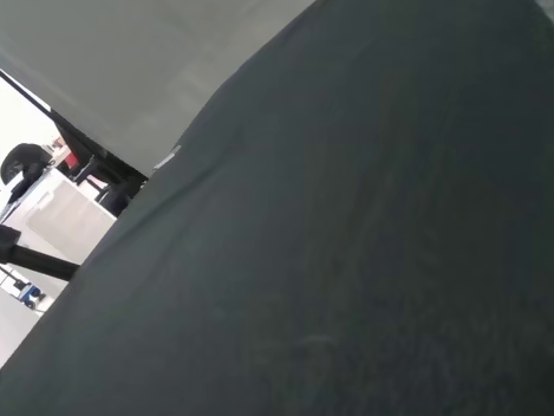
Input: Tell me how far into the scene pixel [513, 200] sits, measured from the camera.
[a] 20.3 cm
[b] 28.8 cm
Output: [a]
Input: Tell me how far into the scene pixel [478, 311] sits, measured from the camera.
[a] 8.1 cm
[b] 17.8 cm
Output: [b]
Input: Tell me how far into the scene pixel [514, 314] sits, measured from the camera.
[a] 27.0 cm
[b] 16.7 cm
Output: [b]
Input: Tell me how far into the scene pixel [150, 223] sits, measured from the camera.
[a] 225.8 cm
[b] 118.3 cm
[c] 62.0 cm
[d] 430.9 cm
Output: [c]
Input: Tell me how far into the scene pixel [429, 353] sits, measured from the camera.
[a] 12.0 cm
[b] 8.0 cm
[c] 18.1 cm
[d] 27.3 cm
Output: [c]
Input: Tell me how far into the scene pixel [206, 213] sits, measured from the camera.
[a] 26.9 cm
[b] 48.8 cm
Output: [b]
